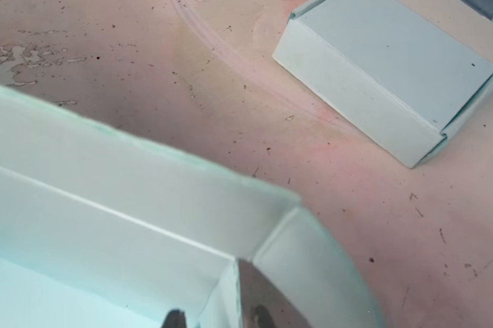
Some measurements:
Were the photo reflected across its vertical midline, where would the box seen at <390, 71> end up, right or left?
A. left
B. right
A. left
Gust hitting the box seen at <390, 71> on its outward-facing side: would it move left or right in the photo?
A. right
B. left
B. left
